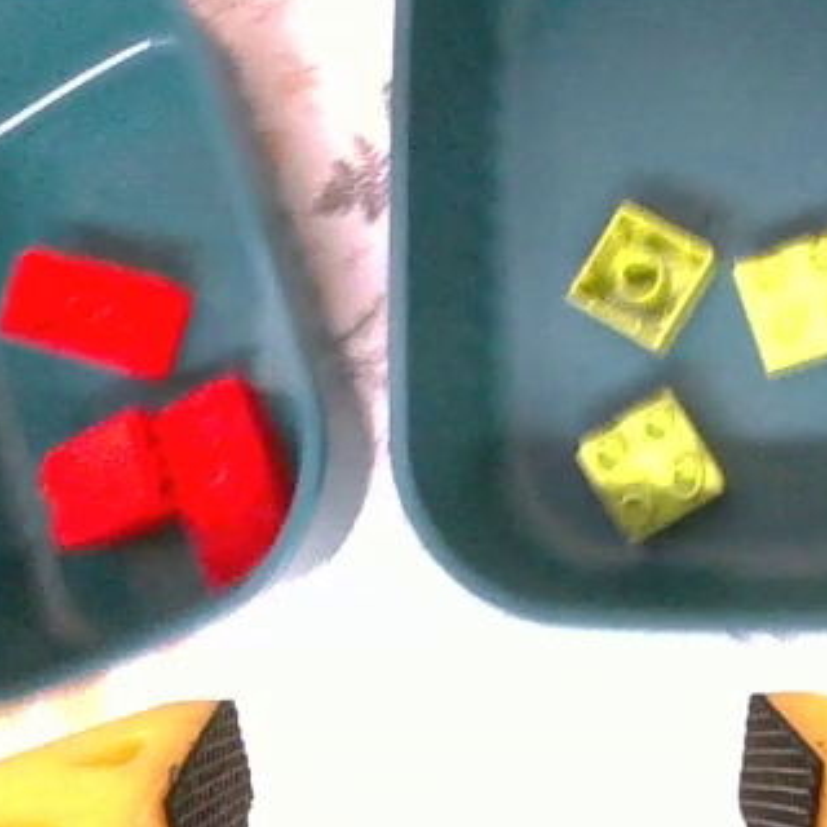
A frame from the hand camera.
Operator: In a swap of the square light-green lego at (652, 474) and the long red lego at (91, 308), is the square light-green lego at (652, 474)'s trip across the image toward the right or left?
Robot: left
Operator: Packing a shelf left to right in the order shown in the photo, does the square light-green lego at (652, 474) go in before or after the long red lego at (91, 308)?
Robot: after
